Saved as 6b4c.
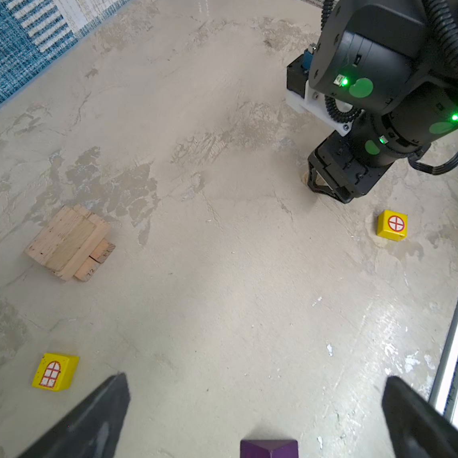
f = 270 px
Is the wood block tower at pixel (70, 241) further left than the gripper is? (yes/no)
Yes.

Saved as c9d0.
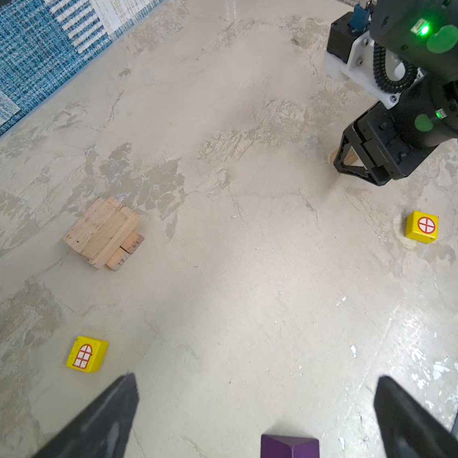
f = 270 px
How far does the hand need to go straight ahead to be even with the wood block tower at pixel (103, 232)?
21.2 cm.

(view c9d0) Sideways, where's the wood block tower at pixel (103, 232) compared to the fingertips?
Left 17.3 cm.

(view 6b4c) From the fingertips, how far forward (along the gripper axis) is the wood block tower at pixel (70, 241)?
19.3 cm.

